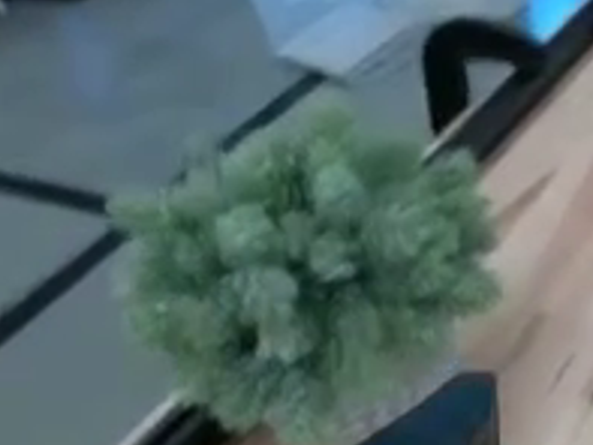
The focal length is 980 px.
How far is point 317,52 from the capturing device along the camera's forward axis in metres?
2.889

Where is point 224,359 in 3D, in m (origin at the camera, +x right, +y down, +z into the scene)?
(-0.025, 0.053, 0.393)

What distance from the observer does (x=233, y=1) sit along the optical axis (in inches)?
139.76

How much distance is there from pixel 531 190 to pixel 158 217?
26.1cm

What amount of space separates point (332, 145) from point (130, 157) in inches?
94.75

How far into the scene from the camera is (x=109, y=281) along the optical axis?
2291 mm

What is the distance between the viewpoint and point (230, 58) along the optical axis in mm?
3146

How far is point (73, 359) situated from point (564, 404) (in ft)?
5.774

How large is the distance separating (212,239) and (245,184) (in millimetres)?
24

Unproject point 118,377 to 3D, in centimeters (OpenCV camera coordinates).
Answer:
(-32.1, 29.8, 201.3)

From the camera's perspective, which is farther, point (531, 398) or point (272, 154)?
point (531, 398)

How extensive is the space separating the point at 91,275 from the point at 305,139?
6.533 feet

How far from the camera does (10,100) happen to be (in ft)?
10.564

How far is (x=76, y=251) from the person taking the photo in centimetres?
243.7

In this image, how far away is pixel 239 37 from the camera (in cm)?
326.7

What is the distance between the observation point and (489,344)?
1.580ft

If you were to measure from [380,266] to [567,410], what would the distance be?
0.126 meters

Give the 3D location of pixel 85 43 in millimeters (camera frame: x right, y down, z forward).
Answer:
(-646, -578, 3491)

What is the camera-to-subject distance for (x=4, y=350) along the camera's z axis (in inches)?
85.95
